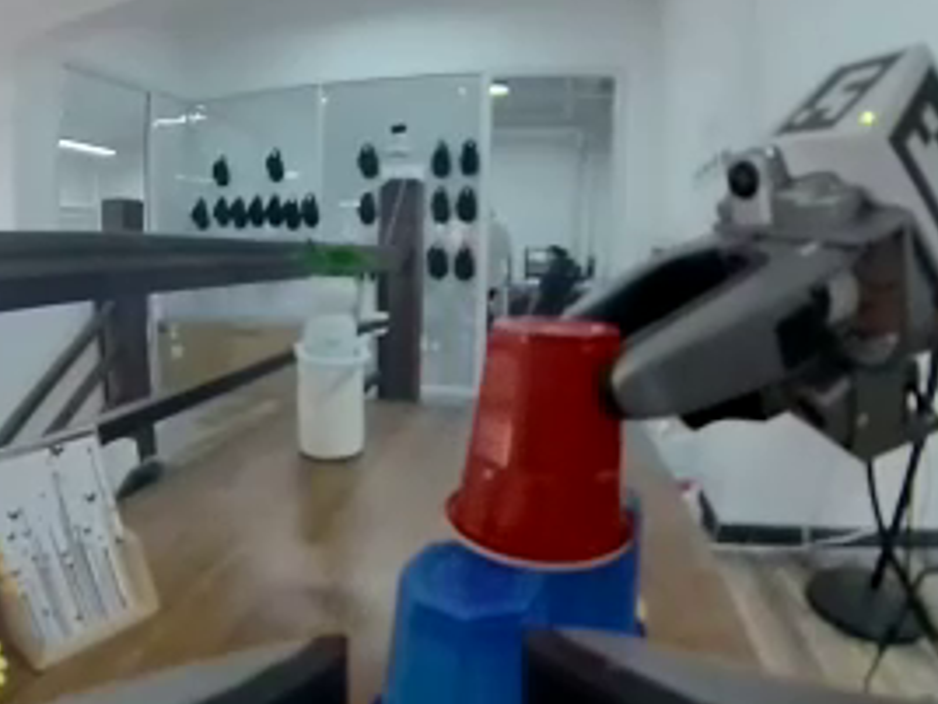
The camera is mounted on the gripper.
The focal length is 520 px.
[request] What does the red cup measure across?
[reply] 5.1 centimeters.
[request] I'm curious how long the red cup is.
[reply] 8.1 centimeters.
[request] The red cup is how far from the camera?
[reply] 16.7 centimeters.
